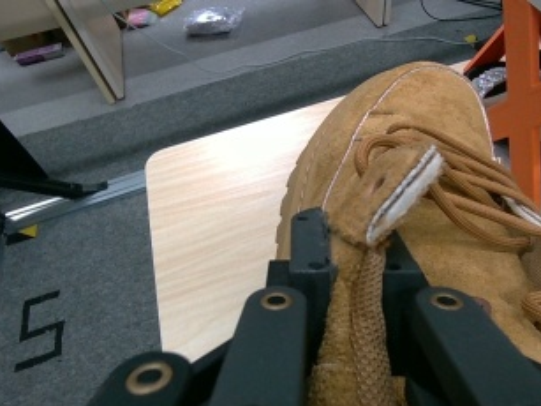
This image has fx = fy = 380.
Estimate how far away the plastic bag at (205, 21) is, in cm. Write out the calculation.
Physical size ≈ 27.7 cm
Endpoints: (184, 21), (240, 21)
Apparent size = 240 - 184 = 56 px
Depth = focal length · physical size / apparent size = 380 · 27.7 / 56 = 188.0 cm
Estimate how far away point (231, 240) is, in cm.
37.2
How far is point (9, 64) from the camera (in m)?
1.865
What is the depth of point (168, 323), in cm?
32.9
